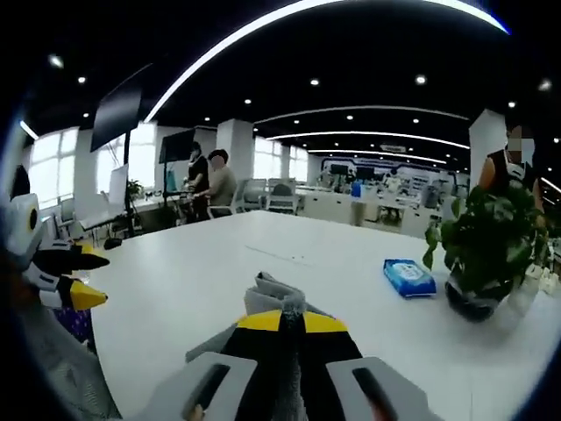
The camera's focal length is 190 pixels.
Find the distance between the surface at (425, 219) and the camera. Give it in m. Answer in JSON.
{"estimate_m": 2.055}

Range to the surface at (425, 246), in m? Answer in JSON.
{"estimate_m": 0.714}

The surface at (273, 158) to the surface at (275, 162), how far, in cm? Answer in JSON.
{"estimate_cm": 16.7}

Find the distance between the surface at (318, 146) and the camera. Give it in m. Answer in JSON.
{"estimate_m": 5.685}

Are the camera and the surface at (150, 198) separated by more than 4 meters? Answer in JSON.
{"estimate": false}

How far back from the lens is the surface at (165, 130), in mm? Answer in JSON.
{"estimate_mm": 3336}

